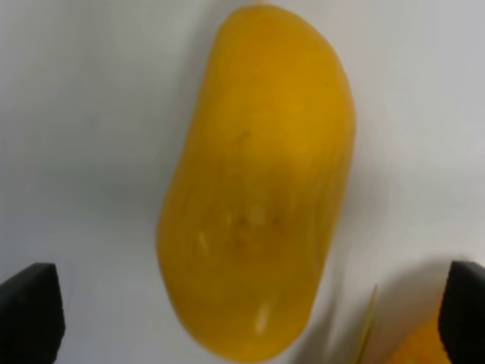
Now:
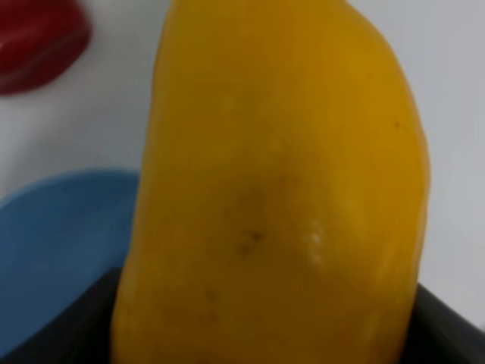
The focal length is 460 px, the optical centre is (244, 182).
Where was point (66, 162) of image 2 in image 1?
out of view
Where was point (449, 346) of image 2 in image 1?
on the gripper
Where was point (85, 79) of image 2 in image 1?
out of view
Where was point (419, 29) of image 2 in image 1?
out of view
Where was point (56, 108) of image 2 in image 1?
out of view
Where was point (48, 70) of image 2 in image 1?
out of view
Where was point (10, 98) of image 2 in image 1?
out of view
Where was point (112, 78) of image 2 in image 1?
out of view
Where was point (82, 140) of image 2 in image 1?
out of view
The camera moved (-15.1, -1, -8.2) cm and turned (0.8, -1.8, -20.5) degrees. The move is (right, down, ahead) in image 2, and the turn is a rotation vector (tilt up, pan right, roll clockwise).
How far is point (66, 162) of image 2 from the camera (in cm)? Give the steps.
Same point in image 1: out of view, so can't triangulate
Estimated depth: about 31.9 cm
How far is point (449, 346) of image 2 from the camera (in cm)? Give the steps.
Same point in image 1: it moves with the camera, so can't triangulate
Estimated depth: about 9.7 cm
